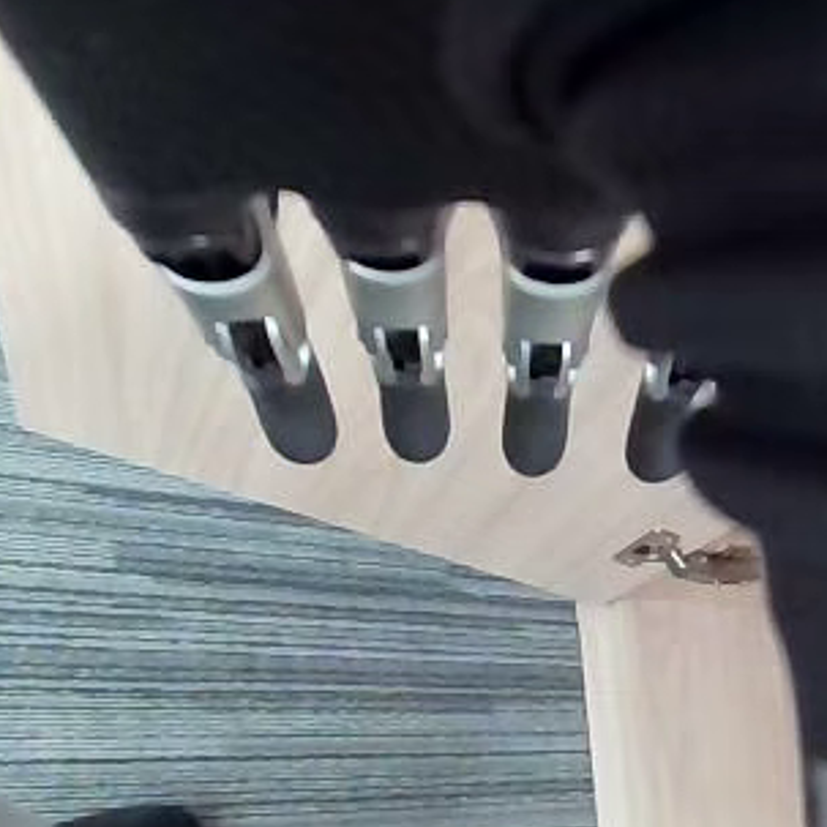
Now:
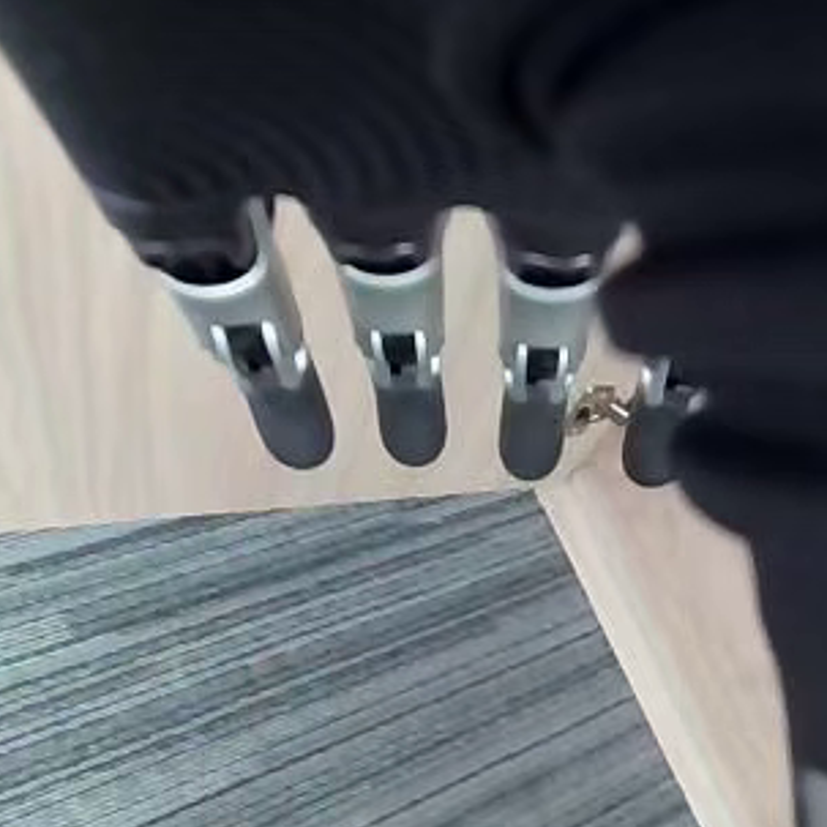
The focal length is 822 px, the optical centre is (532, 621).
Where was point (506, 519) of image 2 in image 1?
[540, 619]
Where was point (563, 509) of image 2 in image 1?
[596, 629]
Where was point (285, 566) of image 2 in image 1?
[326, 581]
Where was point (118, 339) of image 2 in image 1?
hidden
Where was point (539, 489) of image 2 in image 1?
[579, 604]
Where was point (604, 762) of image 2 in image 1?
out of view
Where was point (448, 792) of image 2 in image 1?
out of view
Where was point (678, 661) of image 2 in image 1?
[649, 808]
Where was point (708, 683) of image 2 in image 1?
out of view
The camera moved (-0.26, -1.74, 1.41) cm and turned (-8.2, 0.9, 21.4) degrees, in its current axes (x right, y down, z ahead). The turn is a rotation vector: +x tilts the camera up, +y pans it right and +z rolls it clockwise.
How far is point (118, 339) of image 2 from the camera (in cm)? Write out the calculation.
In image 1: hidden, so can't triangulate
Estimated depth ≈ 33.4 cm
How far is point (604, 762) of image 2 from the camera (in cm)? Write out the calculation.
In image 1: out of view, so can't triangulate
Estimated depth ≈ 65.7 cm
